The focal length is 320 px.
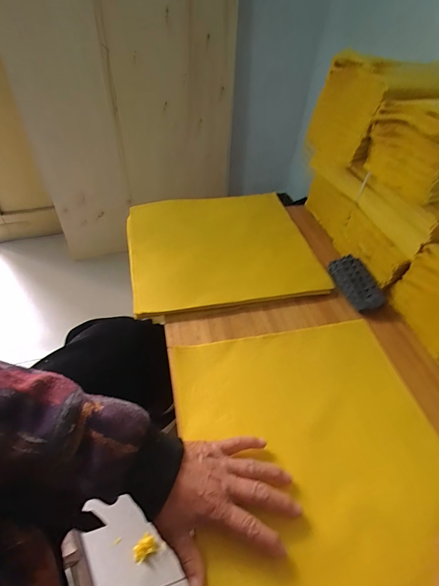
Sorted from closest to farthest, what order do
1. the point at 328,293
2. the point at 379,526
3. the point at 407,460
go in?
1. the point at 379,526
2. the point at 407,460
3. the point at 328,293

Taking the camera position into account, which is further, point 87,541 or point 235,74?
point 235,74

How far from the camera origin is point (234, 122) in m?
1.152

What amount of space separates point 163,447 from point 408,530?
0.259 metres

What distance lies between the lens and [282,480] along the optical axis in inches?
12.91

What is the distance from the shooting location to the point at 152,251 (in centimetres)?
55.0

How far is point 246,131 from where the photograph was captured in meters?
1.205

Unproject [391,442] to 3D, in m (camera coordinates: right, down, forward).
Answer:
(0.203, 0.176, 0.376)

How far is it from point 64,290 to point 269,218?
3.091 ft

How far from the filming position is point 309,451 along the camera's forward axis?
14.46 inches

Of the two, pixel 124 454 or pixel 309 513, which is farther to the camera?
pixel 309 513

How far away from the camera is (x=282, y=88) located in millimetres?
1153

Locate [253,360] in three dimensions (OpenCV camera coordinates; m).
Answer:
(0.046, 0.093, 0.440)

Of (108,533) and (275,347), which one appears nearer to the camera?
(275,347)

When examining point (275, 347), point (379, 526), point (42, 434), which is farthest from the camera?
point (275, 347)

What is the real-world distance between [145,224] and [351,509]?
0.528 metres

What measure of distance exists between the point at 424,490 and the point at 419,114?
1.412 feet

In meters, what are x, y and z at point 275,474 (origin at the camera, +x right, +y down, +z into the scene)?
(0.058, 0.187, 0.328)

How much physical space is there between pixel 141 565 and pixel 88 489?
51.9 centimetres

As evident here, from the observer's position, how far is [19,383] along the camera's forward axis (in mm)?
286

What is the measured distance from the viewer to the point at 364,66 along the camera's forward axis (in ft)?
1.551

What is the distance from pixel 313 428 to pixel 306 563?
0.129 metres

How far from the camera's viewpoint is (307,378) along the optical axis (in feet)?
1.389
